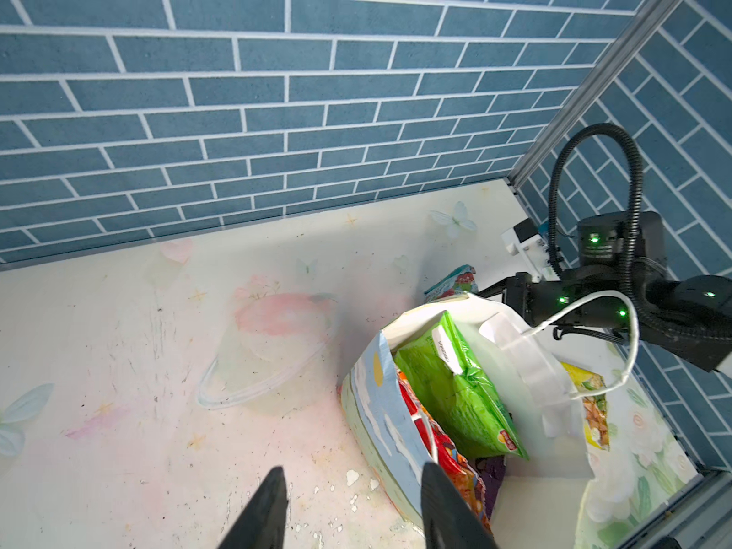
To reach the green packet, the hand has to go right.
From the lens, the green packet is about 35.7 cm away.
